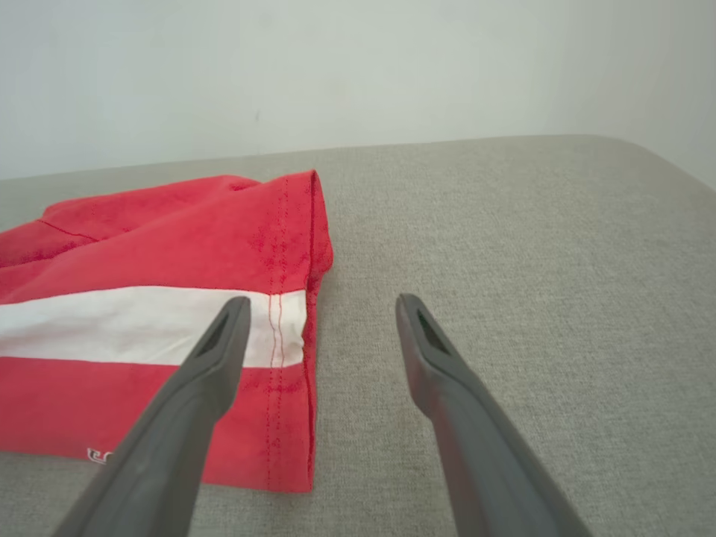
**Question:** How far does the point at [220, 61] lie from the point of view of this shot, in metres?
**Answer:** 0.530

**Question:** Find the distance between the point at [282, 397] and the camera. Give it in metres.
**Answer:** 0.160

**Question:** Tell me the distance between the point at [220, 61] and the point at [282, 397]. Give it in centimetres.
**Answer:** 53.8

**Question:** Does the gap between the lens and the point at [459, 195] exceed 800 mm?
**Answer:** Nope

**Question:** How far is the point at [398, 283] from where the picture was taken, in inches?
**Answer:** 9.2

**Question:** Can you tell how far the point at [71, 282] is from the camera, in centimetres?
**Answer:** 18.7

